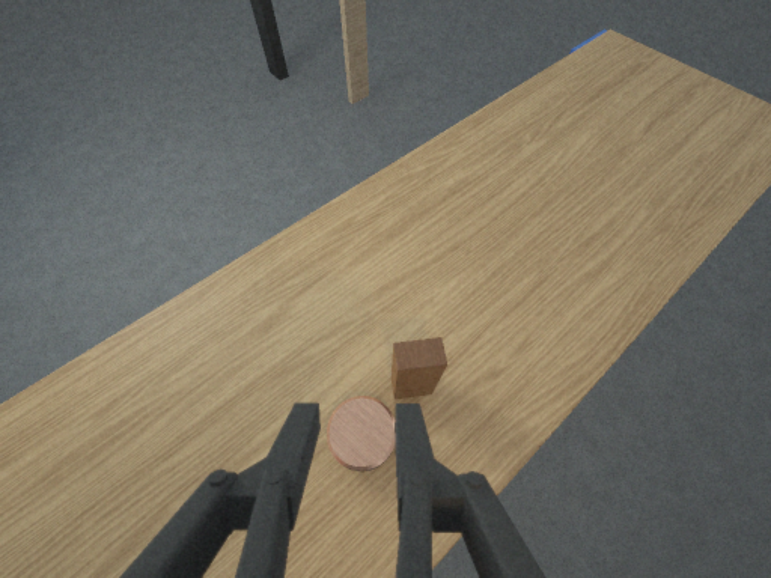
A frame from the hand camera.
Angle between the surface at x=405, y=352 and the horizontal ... 0°
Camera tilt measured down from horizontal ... 61°
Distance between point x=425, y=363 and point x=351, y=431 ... 14.1 centimeters
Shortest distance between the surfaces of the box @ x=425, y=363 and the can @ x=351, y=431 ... 1.7 centimeters
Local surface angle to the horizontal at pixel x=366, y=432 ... 0°
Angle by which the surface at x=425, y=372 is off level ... 88°
